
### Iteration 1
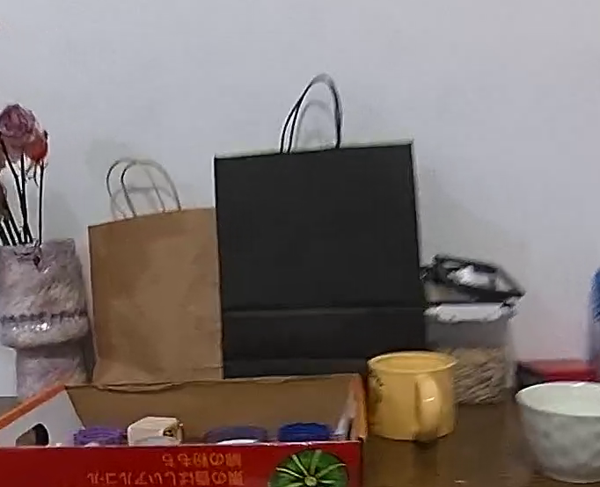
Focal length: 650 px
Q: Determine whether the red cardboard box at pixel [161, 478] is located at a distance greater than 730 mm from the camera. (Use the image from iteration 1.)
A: no

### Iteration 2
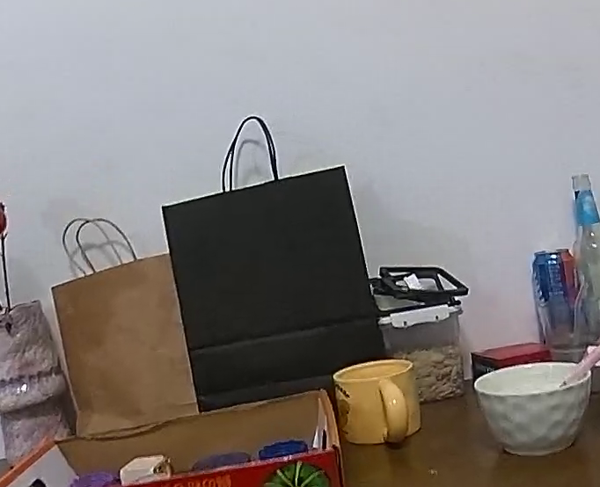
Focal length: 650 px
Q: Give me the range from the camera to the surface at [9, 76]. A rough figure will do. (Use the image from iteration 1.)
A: ~970 mm

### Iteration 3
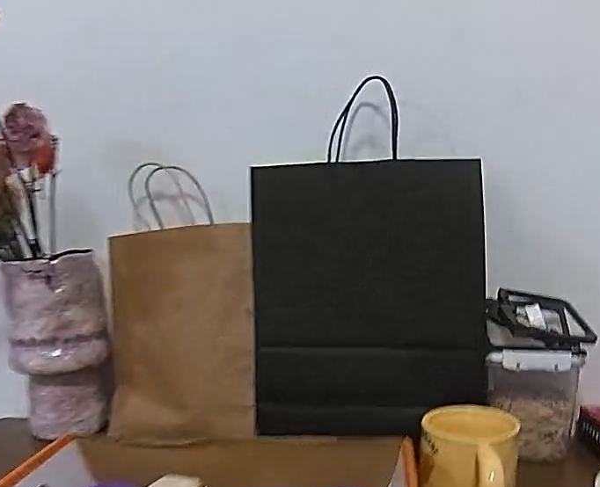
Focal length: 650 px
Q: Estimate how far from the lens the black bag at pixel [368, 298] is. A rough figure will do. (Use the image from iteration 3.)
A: ~683 mm
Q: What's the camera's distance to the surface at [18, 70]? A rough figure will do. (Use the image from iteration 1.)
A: ~967 mm
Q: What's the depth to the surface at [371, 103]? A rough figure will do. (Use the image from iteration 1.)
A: ~892 mm
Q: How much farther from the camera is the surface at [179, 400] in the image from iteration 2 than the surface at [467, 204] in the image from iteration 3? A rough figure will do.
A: 216 mm
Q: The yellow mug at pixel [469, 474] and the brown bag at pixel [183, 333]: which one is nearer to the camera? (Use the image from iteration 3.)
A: the yellow mug
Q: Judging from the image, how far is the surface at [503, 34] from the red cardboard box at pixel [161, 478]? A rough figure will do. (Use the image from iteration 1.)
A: ~739 mm
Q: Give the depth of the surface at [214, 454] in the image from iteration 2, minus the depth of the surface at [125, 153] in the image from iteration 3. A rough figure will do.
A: -144 mm
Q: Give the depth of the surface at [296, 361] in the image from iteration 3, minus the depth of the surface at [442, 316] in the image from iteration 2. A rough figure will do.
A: -119 mm
